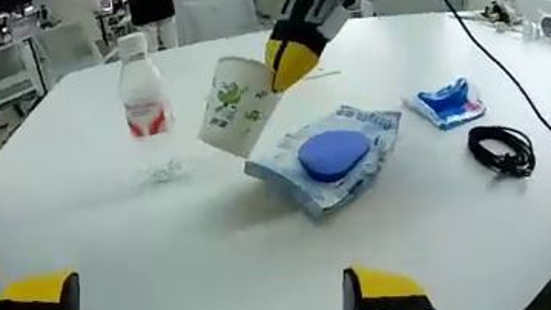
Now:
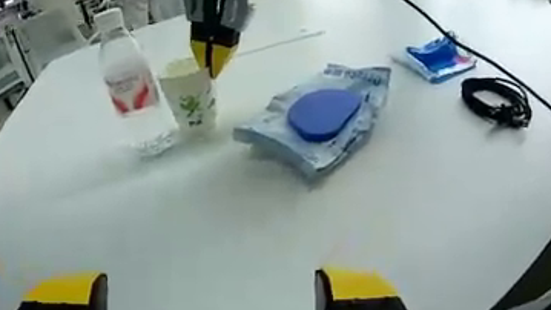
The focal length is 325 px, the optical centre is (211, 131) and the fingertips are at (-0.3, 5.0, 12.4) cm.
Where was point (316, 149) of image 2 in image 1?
[323, 189]
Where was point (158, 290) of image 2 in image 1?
out of view
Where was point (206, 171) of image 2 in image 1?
[213, 202]
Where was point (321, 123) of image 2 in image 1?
[330, 163]
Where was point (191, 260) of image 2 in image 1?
[193, 286]
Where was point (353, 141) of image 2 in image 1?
[360, 184]
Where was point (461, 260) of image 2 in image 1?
[455, 303]
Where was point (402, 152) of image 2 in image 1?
[407, 197]
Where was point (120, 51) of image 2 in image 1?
[139, 74]
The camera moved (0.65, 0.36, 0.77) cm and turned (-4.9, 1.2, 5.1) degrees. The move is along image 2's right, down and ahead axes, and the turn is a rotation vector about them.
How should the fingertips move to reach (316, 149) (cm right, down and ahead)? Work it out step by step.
Same point in image 1: (323, 189)
Lens distortion: small
With the camera's turn undone = (323, 189) rotated by (4.9, -1.2, -5.1) degrees = (318, 151)
Shift in x = 318 - 316 = 2 px, too small to triangulate
Depth by eye ~ 31.4 cm
Right of the camera ~ 10.6 cm
Down from the camera ~ 1.8 cm
Offset = (right, down, depth) - fingertips = (10.6, 1.8, 31.4) - (-0.3, 5.0, 12.4) = (10.9, -3.2, 19.0) cm
Would the fingertips close on that exact spot? no
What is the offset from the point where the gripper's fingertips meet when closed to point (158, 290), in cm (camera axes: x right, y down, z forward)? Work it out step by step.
Same point in image 1: out of view, so can't triangulate
Depth by eye ~ 22.8 cm
Right of the camera ~ -4.1 cm
Down from the camera ~ 12.3 cm
Offset = (right, down, depth) - fingertips = (-4.1, 12.3, 22.8) - (-0.3, 5.0, 12.4) = (-3.8, 7.3, 10.4) cm
Would the fingertips close on that exact spot? no
